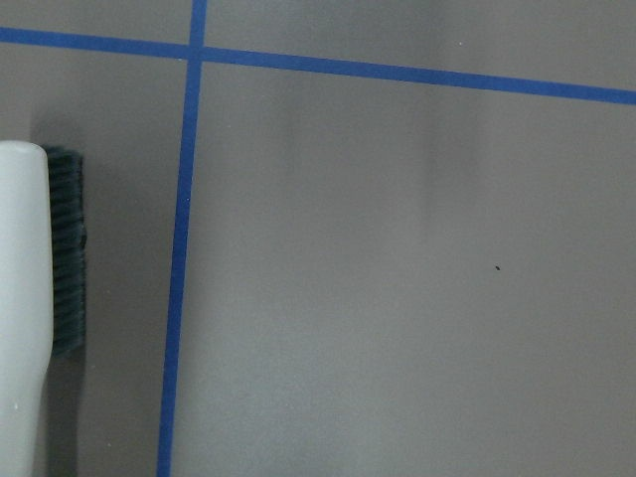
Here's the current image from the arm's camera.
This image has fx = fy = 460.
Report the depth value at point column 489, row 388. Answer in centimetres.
34.9 cm

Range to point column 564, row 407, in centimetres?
35.2 cm

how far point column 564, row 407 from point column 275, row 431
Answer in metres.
0.222 m

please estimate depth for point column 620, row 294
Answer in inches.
13.7 in

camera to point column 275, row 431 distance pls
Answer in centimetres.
34.6 cm

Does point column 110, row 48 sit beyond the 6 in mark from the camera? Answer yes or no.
yes

